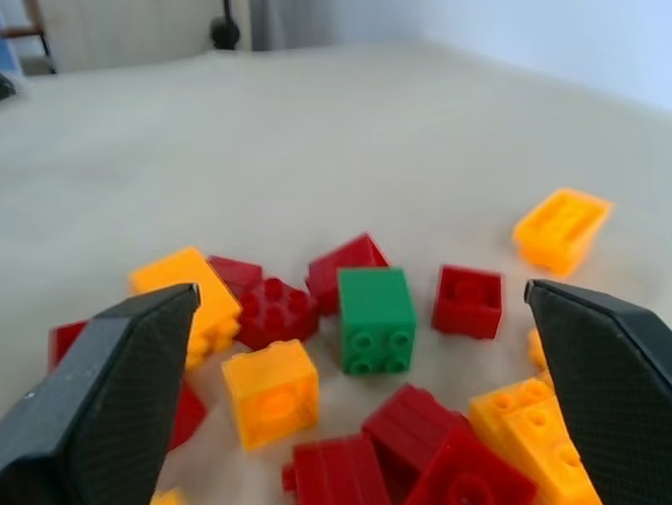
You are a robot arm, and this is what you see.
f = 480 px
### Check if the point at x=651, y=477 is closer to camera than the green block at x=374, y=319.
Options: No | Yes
Yes

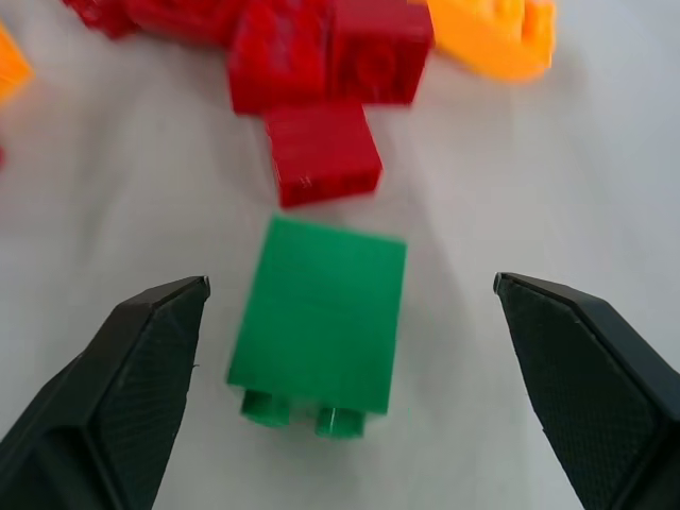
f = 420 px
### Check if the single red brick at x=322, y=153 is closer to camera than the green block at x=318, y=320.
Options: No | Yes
No

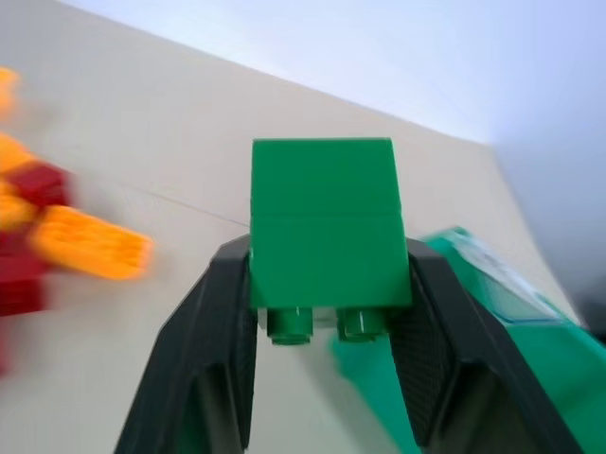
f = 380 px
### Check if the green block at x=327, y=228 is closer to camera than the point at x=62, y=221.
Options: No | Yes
Yes

